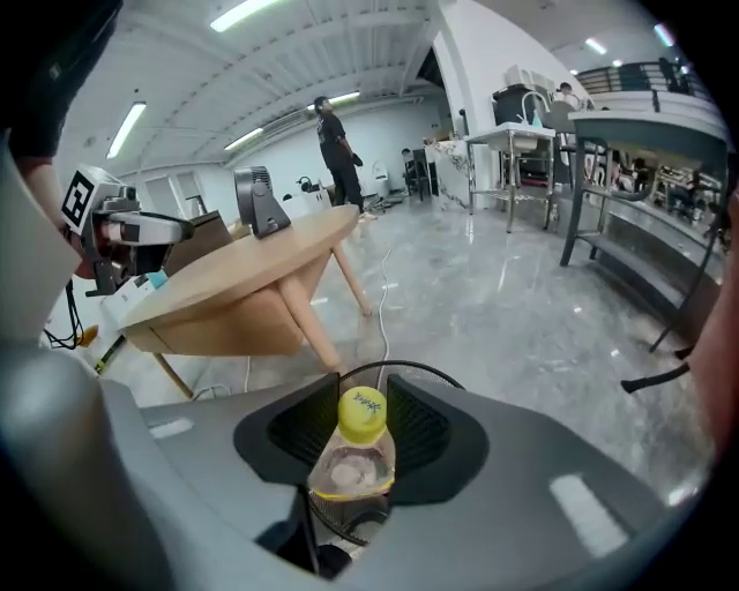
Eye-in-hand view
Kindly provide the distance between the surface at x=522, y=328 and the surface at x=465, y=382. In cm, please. My estimate is 31.3 cm.
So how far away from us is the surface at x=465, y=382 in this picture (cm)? About 42.5 cm.
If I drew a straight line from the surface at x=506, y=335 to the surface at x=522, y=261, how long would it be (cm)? 60.0 cm
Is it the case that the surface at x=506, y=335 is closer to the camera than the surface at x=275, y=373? Yes.
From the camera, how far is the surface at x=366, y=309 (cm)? Looks like 73.2 cm.
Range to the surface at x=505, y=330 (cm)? I'd estimate 51.5 cm.
